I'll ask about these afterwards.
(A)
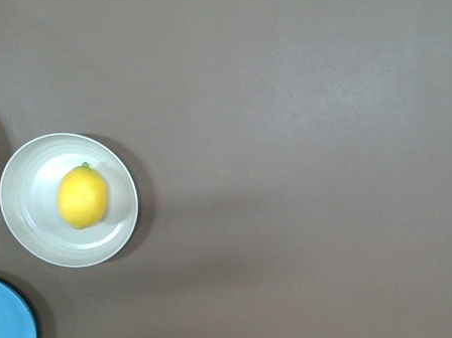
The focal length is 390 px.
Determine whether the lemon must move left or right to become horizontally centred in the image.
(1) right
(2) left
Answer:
1
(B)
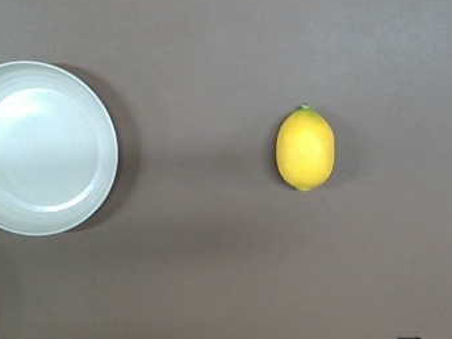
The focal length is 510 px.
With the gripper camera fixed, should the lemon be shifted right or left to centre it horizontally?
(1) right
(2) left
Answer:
2
